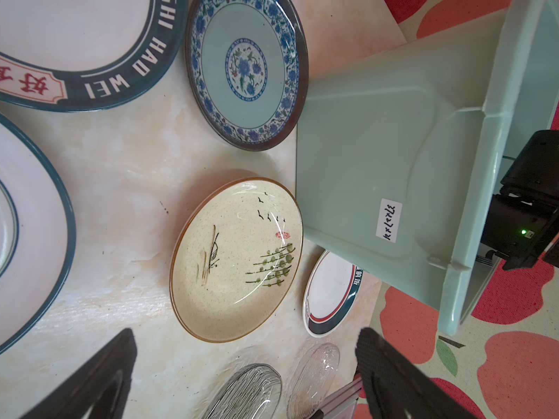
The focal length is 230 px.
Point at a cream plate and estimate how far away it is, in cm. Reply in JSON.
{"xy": [237, 252], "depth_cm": 28.1}
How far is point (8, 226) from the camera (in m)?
0.159
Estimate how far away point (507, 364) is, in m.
0.470
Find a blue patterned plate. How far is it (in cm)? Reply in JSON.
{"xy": [246, 57], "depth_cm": 23.9}
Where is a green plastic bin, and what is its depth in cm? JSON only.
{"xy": [412, 123], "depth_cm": 19.2}
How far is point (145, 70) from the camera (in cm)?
17.9
